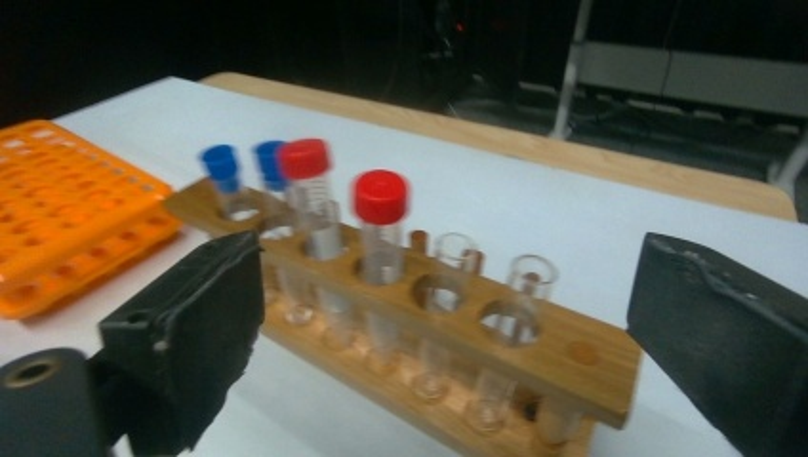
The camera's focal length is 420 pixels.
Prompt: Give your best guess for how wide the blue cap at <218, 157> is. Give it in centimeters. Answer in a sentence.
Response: Edge to edge, the blue cap at <218, 157> spans 1.3 cm.

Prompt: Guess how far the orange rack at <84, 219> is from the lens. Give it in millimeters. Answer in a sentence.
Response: The range from the camera to the orange rack at <84, 219> is 287 mm.

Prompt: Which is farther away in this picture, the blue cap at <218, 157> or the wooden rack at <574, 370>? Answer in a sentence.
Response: Of the blue cap at <218, 157> and the wooden rack at <574, 370>, the one with the larger depth is the blue cap.

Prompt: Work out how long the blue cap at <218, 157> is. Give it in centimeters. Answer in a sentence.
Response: Along its longest axis, the blue cap at <218, 157> measures 2.0 cm.

